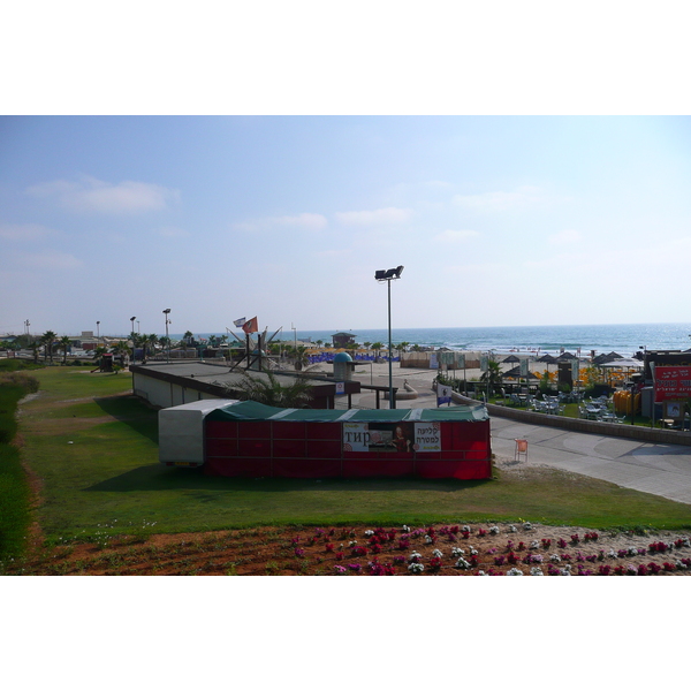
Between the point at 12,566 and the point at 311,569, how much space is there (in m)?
5.21

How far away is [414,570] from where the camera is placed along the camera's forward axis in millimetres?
8398

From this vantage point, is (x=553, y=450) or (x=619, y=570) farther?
(x=553, y=450)

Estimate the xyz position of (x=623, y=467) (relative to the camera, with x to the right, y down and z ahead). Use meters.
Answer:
(9.34, 4.08, 16.97)

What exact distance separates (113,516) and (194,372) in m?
19.7

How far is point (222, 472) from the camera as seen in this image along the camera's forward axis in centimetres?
1661

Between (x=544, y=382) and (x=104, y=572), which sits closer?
(x=104, y=572)

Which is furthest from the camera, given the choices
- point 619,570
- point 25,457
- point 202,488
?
point 25,457

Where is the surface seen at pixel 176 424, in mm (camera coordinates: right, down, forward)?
(-5558, 2599, 16641)

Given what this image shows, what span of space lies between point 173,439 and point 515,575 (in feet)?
38.9

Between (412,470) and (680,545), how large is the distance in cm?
785

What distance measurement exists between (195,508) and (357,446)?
5646mm

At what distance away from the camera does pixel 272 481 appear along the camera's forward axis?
15867 millimetres

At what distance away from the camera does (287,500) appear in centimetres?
1334

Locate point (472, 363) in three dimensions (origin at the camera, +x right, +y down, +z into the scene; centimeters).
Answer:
(1656, 232, 6575)

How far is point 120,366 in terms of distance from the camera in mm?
66062

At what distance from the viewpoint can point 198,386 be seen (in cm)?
2428

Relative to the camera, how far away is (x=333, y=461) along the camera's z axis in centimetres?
1625

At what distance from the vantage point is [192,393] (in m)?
26.9

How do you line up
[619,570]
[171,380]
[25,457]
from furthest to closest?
[171,380] → [25,457] → [619,570]

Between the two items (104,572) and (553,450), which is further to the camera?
(553,450)

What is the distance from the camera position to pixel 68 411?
30.9m

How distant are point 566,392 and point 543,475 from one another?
17604mm
